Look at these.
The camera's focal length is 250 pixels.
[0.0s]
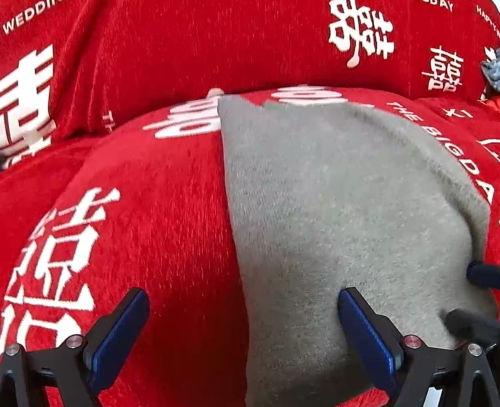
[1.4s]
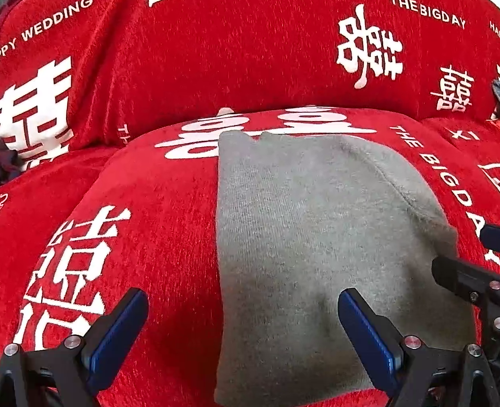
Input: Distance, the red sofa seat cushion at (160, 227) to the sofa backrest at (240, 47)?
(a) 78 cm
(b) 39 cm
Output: (b)
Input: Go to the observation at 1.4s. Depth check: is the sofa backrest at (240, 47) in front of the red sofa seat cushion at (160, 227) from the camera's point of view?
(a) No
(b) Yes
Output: (a)
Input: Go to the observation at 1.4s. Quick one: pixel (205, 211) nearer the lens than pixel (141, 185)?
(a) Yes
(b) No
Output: (a)
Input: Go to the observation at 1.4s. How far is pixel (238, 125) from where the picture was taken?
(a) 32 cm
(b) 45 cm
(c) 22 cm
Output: (b)
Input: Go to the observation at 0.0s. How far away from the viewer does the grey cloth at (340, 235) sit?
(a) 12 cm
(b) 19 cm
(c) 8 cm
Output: (a)
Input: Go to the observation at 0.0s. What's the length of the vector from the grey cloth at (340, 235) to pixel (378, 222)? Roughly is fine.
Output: 3 cm
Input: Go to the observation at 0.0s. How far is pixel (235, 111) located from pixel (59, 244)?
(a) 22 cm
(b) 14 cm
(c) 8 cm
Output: (a)
